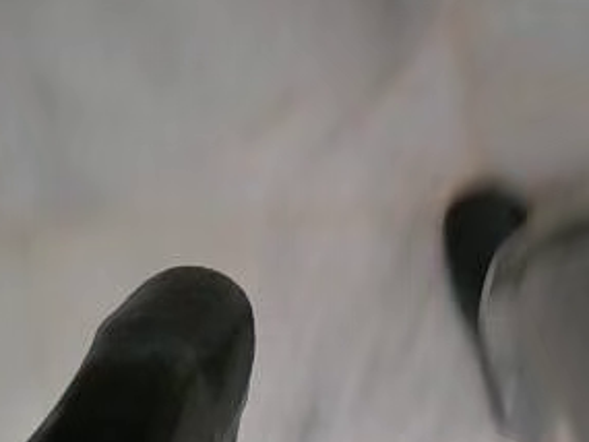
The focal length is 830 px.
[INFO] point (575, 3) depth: 0.560 metres
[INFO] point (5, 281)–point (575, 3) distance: 0.457 metres
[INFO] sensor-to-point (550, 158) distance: 0.563 metres
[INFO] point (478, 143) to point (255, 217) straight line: 0.166 metres
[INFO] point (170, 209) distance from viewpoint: 0.613 metres
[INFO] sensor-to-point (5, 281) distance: 0.642 metres
